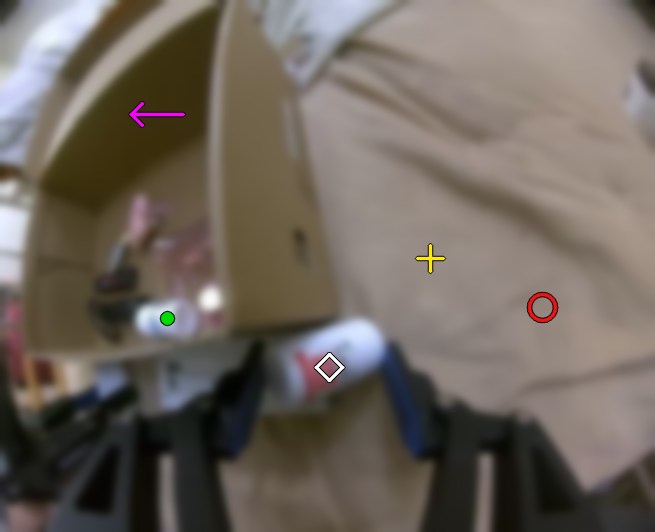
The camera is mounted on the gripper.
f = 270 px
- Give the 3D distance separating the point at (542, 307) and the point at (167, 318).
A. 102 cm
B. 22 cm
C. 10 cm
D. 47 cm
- B
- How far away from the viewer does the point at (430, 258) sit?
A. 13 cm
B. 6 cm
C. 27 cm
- A
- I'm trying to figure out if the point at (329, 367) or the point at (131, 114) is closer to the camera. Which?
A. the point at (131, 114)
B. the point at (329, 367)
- B
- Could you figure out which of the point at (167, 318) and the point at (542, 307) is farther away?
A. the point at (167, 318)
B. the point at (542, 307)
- A
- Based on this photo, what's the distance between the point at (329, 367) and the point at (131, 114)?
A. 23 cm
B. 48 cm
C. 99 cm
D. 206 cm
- A
